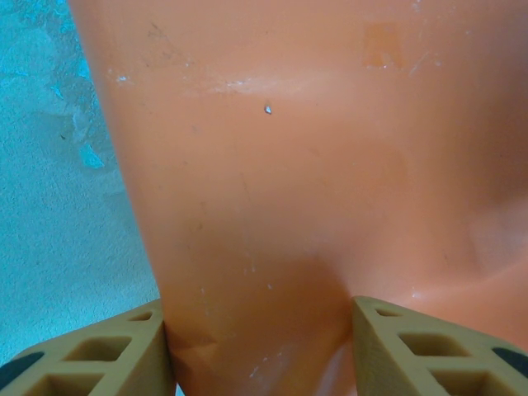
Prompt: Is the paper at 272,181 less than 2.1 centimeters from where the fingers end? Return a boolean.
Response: False

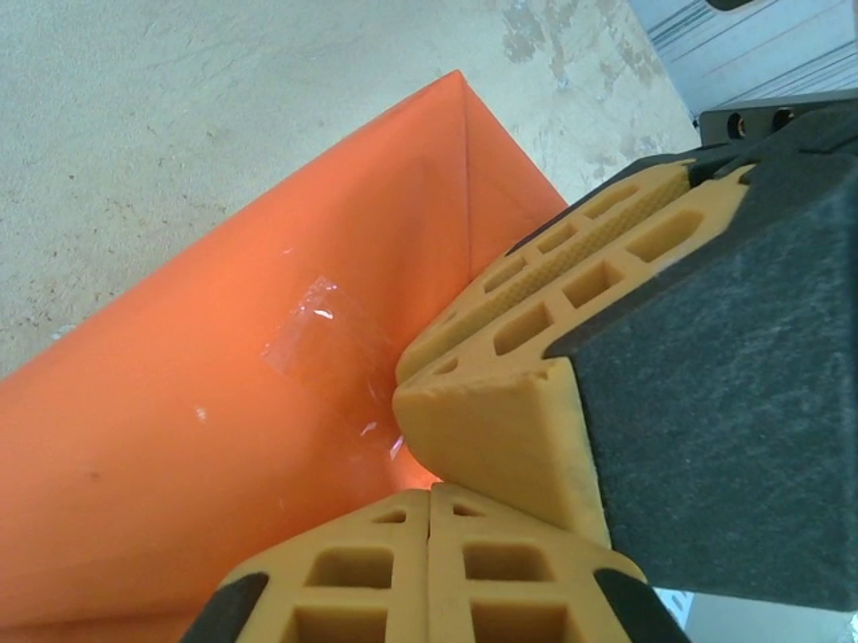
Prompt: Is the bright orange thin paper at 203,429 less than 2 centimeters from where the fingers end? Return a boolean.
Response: False

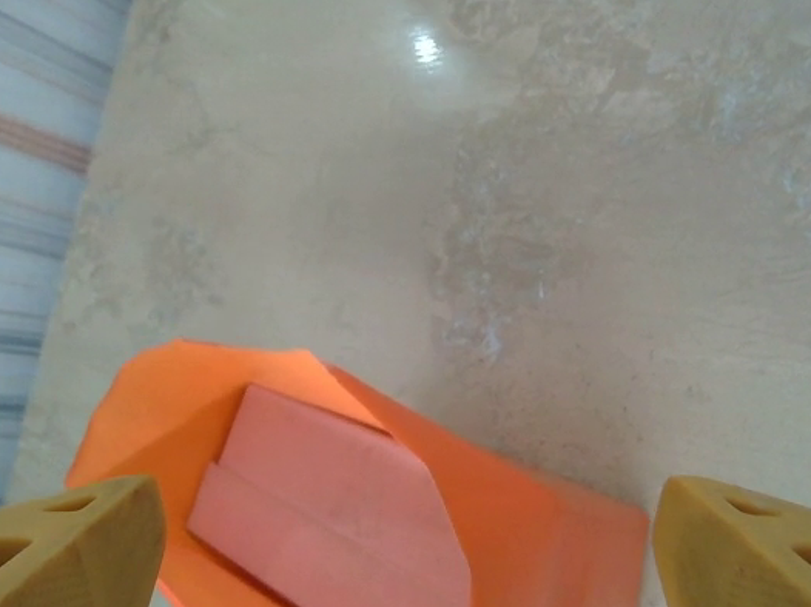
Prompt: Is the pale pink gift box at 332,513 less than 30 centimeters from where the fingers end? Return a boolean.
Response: True

